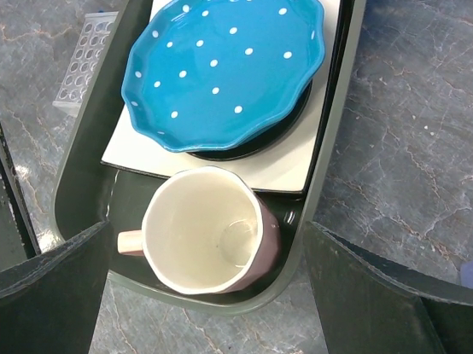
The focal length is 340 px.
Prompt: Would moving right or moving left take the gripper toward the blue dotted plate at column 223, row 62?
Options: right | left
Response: right

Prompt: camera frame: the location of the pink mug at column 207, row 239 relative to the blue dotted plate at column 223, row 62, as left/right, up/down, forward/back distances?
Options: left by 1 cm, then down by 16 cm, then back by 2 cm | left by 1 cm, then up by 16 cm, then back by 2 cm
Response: left by 1 cm, then down by 16 cm, then back by 2 cm

